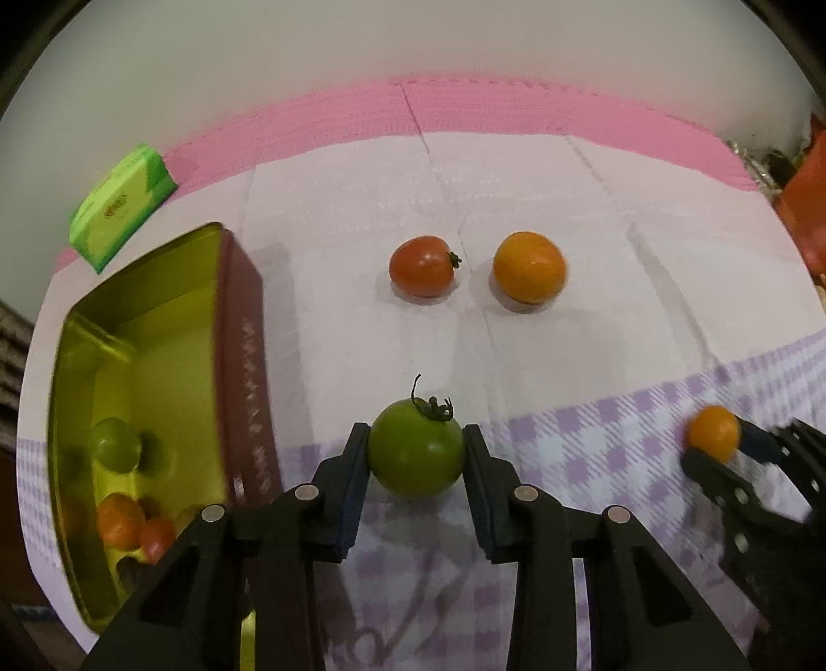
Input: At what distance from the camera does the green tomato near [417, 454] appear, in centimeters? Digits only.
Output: 10
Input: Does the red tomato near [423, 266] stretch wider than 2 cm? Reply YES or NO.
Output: YES
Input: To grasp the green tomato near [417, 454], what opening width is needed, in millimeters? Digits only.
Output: 36
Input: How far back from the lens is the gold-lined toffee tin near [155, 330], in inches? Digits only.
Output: 7
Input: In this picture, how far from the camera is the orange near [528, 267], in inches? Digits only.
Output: 6
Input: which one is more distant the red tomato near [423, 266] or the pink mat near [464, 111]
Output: pink mat
